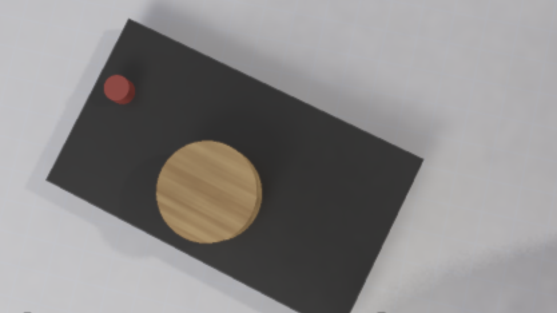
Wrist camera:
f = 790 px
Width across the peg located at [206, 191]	0.025 metres
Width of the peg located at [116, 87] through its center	0.007 metres
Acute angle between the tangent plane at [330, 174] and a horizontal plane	0°
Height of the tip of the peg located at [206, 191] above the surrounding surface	0.015 metres
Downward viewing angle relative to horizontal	84°
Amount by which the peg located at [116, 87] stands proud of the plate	0.007 metres
